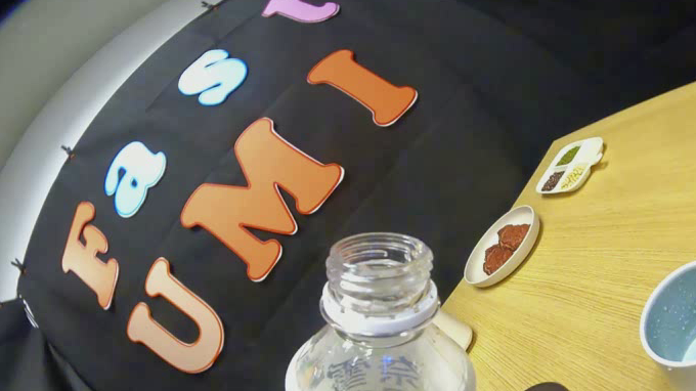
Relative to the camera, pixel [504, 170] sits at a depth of 80.3 centimetres.
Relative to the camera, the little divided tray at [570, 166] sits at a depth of 58.4 centimetres.
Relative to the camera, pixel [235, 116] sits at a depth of 85.2 centimetres.
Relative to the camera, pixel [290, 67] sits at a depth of 89.2 centimetres.
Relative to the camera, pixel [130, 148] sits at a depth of 85.3 centimetres.
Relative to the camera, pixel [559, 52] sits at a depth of 92.3 centimetres.
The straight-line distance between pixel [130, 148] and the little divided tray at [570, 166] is 113.5 centimetres.
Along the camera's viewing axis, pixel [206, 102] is 87.1 centimetres out.
